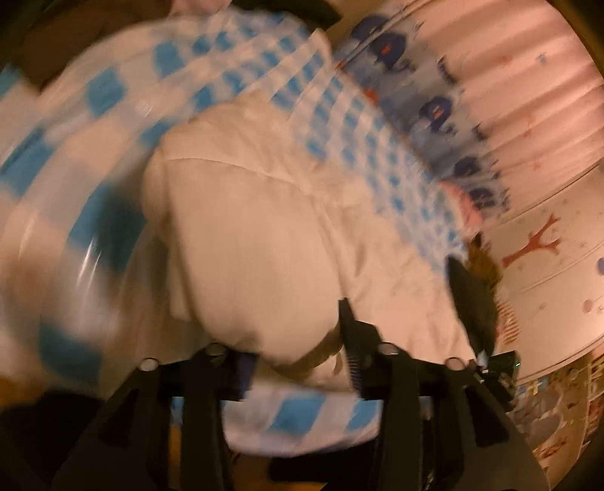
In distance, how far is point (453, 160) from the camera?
3.508 ft

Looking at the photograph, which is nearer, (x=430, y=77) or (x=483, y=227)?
(x=430, y=77)

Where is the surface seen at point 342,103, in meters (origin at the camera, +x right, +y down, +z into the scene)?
(0.139, -0.463, 0.647)

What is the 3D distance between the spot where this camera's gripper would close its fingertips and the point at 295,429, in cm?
16.4

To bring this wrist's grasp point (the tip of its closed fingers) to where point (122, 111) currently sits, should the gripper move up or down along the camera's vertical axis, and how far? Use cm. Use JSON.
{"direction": "up", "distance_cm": 16.1}

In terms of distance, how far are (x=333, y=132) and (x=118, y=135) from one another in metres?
0.534

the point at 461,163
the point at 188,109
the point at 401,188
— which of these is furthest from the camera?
the point at 461,163

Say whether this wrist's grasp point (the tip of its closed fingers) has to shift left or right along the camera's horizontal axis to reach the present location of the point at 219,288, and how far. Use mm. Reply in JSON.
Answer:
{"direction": "left", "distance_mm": 31}

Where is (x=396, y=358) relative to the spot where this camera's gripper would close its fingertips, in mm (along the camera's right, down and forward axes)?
(35, 6, -59)

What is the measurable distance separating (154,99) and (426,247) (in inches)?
31.27

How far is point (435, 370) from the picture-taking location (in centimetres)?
6.8

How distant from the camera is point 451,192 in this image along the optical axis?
4.287 ft

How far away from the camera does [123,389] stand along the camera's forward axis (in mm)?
49

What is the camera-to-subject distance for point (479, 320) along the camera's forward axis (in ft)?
1.895

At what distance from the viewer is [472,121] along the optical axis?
0.855 metres

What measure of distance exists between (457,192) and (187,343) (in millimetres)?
1720

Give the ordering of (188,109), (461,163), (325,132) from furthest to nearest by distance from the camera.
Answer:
(461,163), (325,132), (188,109)

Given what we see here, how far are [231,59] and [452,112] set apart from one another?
1.109m

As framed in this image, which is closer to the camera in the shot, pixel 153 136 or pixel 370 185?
pixel 153 136

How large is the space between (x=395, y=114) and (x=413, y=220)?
0.674m

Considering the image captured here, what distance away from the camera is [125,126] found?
0.482ft

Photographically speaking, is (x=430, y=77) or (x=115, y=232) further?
(x=430, y=77)

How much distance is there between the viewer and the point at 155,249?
151 millimetres

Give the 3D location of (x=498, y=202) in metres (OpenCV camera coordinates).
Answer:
(1.491, -0.332, 1.263)

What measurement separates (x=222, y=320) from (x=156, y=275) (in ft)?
0.310

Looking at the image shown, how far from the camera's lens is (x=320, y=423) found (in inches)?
7.92

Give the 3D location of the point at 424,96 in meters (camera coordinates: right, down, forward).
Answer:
(0.611, -0.738, 0.850)
